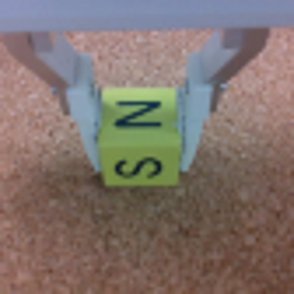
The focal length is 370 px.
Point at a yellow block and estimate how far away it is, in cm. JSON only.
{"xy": [141, 141], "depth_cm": 16.3}
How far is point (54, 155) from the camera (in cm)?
19.4
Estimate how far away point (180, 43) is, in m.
0.249
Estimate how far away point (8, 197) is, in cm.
17.9
